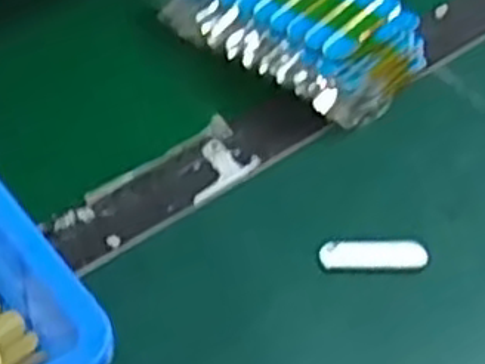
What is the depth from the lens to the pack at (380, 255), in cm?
53.6
